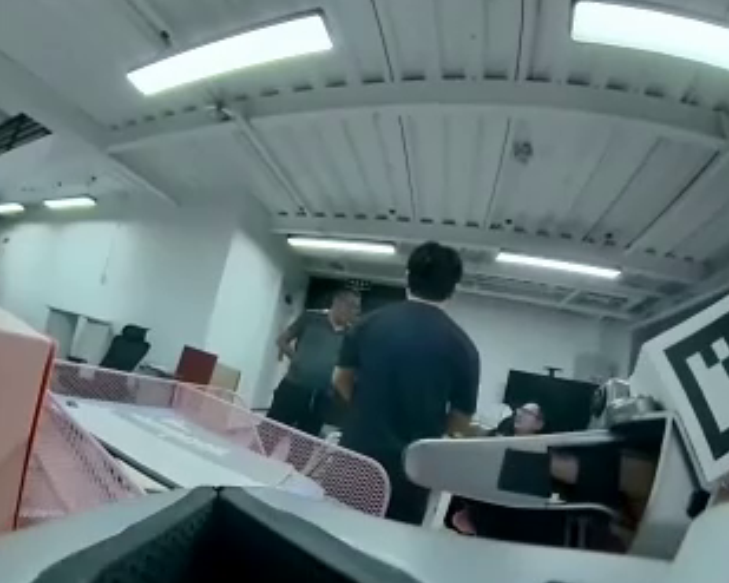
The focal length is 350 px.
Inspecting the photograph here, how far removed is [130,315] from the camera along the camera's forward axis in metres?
3.358

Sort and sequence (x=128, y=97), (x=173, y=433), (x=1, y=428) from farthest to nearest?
(x=128, y=97) > (x=173, y=433) > (x=1, y=428)

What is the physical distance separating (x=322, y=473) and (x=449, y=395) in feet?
3.391

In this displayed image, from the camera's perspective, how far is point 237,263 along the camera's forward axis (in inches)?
142.92

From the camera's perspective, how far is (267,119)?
7.467 feet

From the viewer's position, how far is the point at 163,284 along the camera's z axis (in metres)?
3.429

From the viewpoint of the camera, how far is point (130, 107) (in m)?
2.323

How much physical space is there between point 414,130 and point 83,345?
391.1 cm

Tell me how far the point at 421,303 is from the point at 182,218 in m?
3.265

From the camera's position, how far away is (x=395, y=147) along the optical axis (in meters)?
2.815

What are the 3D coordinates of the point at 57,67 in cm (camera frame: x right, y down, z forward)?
(-207.7, -179.8, 174.6)

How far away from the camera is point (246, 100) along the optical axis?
2322 mm

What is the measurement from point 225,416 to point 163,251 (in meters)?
3.805

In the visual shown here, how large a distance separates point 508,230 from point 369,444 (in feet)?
10.418

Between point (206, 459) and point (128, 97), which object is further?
point (128, 97)

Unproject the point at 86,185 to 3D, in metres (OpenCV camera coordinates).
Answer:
(-3.416, -1.484, 3.519)

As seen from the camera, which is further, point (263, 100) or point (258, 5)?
point (263, 100)

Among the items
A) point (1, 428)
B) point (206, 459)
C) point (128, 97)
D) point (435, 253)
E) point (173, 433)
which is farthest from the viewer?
point (128, 97)

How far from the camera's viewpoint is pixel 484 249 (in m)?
3.805

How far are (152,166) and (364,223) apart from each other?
2410 mm

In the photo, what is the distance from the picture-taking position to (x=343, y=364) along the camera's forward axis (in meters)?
1.363

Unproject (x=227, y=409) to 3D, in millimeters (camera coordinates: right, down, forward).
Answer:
(-150, 138, 376)
